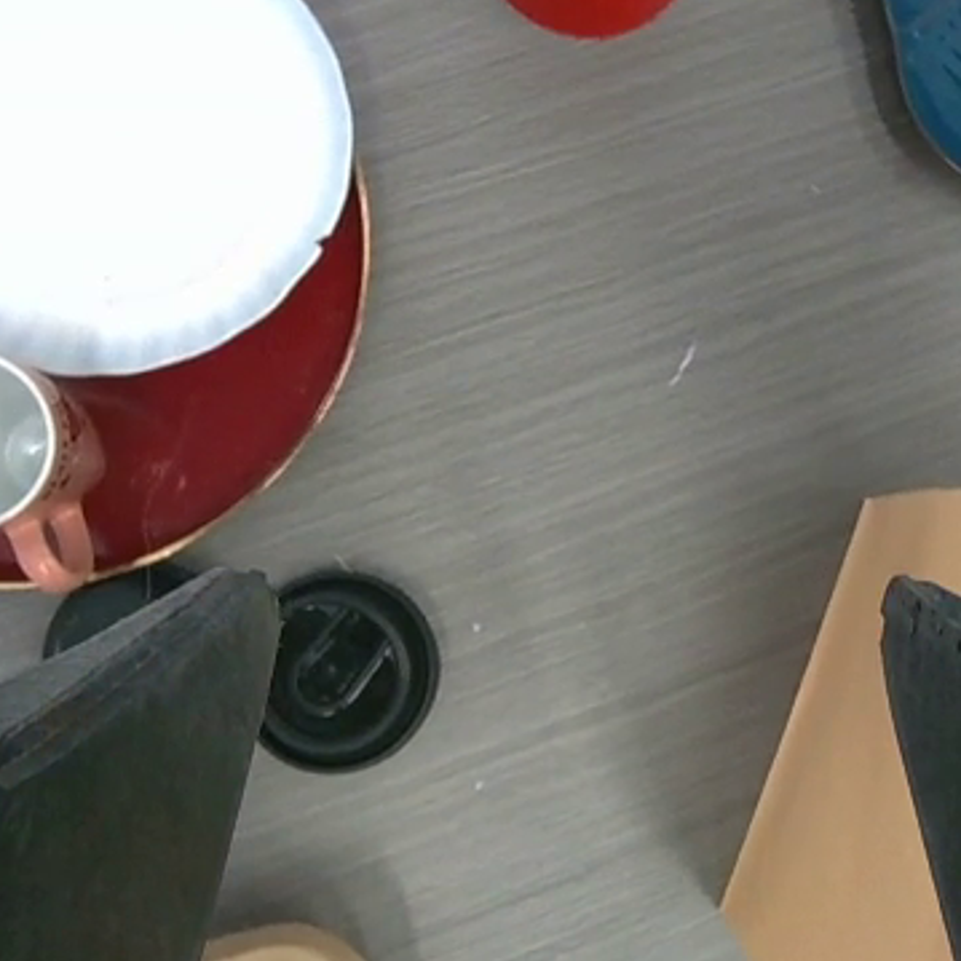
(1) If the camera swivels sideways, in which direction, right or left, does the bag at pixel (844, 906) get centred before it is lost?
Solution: right
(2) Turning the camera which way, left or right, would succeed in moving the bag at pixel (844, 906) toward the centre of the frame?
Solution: right
